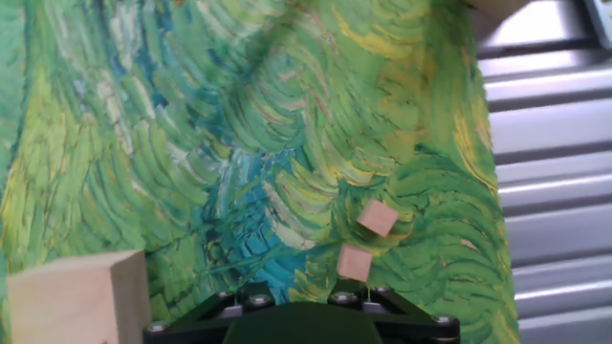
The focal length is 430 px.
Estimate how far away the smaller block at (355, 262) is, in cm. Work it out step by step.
True size ≈ 2.2 cm
Endpoints: (338, 258), (369, 266)
Size in pixels = √((369 − 338)² + (266 − 258)²) = 32 px
Depth = focal length × true size ÷ size in pixels = 430 × 2.2 ÷ 32 = 29.6 cm
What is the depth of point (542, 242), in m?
0.326
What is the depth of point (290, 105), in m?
0.318
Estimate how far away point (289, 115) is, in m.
0.318
